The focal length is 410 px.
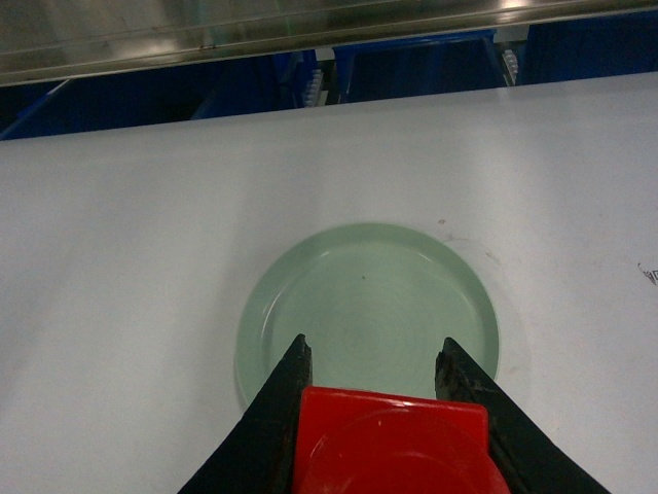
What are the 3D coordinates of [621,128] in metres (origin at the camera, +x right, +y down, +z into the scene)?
(0.268, -0.120, 0.384)

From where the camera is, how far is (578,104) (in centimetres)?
41.0

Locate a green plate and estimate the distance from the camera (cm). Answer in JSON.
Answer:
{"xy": [370, 298], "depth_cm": 32.1}

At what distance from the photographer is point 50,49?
415mm

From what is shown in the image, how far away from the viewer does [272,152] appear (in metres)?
0.44

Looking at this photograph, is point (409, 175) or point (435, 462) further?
point (409, 175)

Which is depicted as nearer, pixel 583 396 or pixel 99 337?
pixel 583 396

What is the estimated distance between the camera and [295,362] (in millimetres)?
86

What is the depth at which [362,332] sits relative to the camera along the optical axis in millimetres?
306

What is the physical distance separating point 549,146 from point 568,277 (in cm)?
14.4

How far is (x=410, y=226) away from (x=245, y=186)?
0.17 m

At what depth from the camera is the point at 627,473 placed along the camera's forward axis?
236mm

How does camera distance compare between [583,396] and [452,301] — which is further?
[452,301]

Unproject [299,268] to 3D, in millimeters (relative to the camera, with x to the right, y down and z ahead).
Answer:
(-31, 10, 342)

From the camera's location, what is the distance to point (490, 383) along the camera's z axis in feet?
0.27

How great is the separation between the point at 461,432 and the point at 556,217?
32.5 cm

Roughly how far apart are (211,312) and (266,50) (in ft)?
0.85

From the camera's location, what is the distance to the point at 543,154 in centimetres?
38.0

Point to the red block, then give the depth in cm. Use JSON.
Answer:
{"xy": [391, 444], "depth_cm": 6.1}
